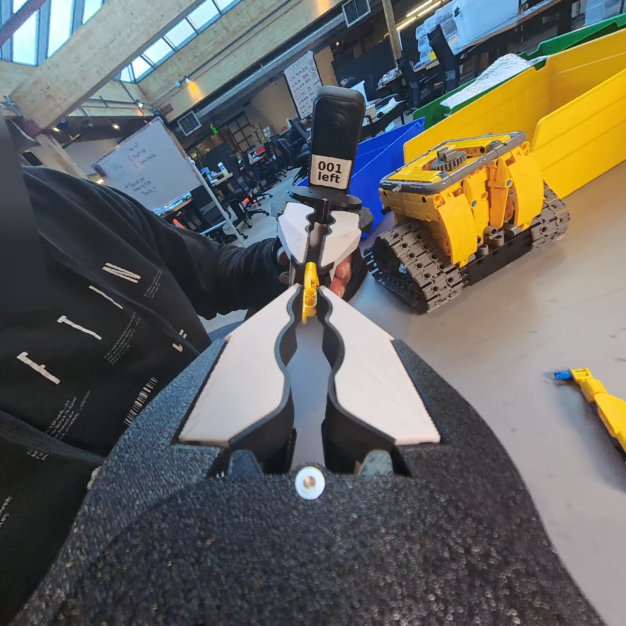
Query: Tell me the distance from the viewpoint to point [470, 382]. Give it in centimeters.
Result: 19.3 centimeters
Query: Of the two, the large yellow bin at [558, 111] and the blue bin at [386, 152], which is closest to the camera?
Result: the large yellow bin
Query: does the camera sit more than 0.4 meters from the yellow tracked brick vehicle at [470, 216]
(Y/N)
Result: N
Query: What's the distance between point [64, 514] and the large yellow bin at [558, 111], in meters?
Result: 0.510 meters
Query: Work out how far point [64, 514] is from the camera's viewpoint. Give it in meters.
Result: 0.178 meters
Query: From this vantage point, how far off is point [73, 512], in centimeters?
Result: 18.2 centimeters
